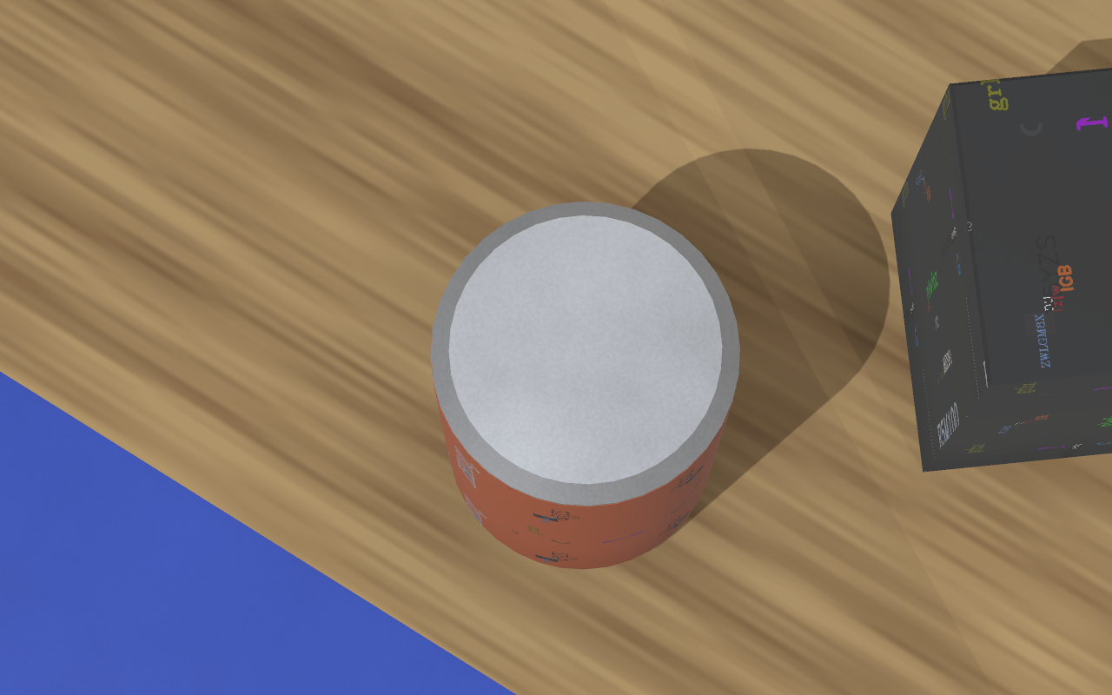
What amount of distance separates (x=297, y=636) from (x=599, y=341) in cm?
15.1

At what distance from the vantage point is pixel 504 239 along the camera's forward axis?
681mm

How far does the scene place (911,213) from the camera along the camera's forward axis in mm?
767

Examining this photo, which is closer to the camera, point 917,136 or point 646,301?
point 646,301

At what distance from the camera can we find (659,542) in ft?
2.57

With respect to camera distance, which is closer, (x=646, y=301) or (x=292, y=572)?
(x=646, y=301)

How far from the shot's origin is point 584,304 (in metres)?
0.68

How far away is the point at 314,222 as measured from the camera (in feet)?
2.65

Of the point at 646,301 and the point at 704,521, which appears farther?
the point at 704,521

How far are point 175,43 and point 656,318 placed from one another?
0.20 m

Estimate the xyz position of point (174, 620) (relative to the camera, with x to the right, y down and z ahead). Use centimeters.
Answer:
(-9.4, 6.7, 78.8)

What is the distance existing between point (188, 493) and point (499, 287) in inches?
5.84

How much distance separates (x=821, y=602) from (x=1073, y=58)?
0.15 meters

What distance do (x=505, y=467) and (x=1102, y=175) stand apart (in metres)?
0.14

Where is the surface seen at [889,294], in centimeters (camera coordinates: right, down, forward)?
(8.4, -1.3, 80.3)

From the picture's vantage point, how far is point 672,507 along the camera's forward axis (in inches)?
28.69

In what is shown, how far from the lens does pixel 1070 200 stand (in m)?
0.68

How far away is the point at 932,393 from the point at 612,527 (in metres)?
0.10

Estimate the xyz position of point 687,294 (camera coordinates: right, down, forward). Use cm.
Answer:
(2.8, -1.1, 67.9)

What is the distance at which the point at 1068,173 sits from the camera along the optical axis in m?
0.68

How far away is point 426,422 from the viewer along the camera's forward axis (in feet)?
2.62
